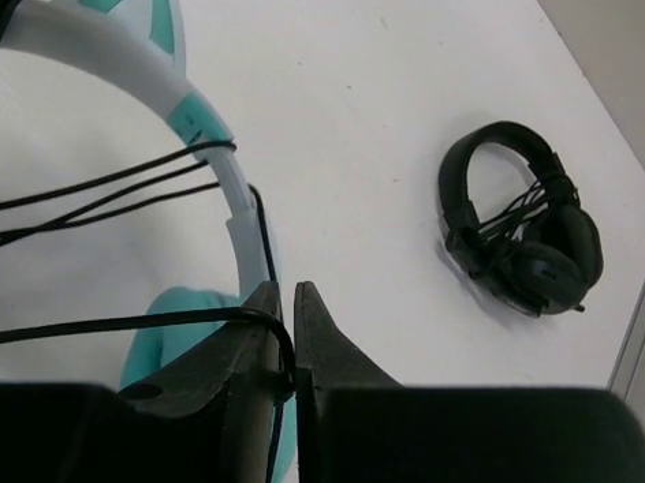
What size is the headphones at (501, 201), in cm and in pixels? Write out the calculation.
True span ≈ 18.1 cm
Edge pixels: (466, 135), (561, 312)
Apparent span = √((561 - 466)² + (312 - 135)²) = 201 px
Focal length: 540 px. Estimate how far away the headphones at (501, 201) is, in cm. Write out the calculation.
Distance = focal length × true span / apparent span = 540 × 18.1 / 201 = 48.6 cm
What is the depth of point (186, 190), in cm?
36.9
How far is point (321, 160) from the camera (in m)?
0.434
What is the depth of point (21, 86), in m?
0.325
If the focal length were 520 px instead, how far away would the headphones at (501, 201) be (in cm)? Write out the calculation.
Distance = focal length × true span / apparent span = 520 × 18.1 / 201 = 46.8 cm
